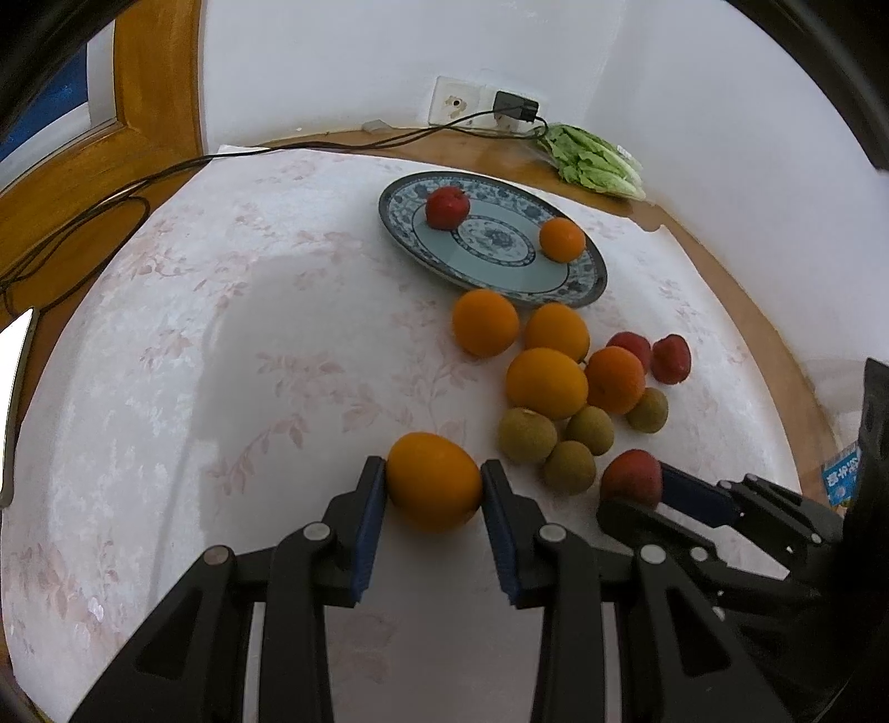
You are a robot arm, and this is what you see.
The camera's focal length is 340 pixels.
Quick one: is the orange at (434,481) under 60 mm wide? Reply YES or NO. YES
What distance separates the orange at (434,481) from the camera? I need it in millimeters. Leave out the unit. 103
